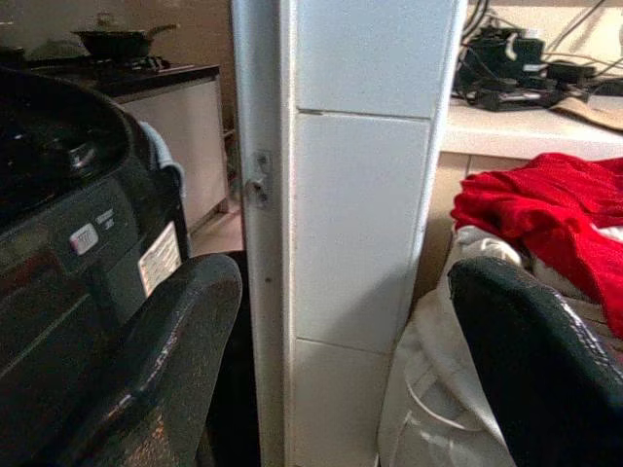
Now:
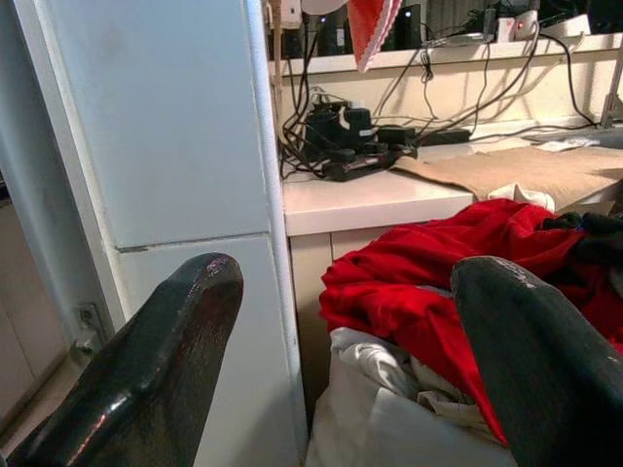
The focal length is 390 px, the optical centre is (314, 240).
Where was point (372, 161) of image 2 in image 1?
[533, 96]
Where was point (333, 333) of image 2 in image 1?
[461, 230]
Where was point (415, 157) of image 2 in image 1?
[585, 101]
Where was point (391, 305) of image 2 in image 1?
[530, 209]
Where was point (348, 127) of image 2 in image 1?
[513, 58]
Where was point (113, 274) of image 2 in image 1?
[291, 129]
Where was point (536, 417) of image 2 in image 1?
on the gripper
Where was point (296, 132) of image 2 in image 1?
hidden
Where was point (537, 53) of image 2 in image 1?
out of view
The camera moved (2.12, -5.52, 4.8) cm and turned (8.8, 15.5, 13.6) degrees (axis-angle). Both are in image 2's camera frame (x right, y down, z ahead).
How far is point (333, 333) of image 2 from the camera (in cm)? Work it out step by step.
In image 1: (461, 230)
Lens distortion: small
Corrected for the turn = (461, 230) rotated by (-8.8, -15.5, -13.6) degrees = (351, 268)
Shift in y = 268 − 333 = -65 px
Pixels from centre = 268 − 240 = 28 px
Depth = (focal length × move down − pixels from centre × move ahead) ÷ shift = (390 × (-5.52) − 28 × 4.8) ÷ (-65) = (-2152.8 − 134.4) ÷ (-65) = -2287.2 ÷ (-65) = 35.2 cm
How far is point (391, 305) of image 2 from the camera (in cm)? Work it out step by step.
In image 1: (530, 209)
Lens distortion: small
Corrected for the turn = (530, 209) rotated by (-8.8, -15.5, -13.6) degrees = (402, 236)
Shift in y = 236 − 305 = -69 px
Pixels from centre = 236 − 240 = -4 px
Depth = (focal length × move down − pixels from centre × move ahead) ÷ shift = (390 × (-5.52) − (-4) × 4.8) ÷ (-69) = (-2152.8 − (-19.2)) ÷ (-69) = -2133.6 ÷ (-69) = 30.9 cm
